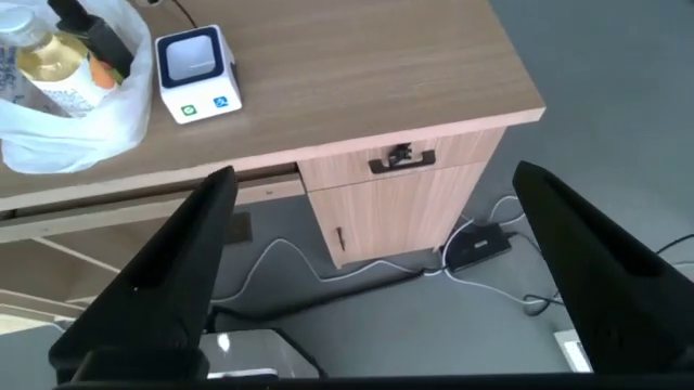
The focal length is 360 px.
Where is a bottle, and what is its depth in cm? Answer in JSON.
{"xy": [59, 65], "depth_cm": 39.2}
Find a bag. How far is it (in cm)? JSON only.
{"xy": [54, 144], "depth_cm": 44.9}
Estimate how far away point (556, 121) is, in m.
1.451
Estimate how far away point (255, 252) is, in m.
1.173
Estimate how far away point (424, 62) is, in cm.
55.5
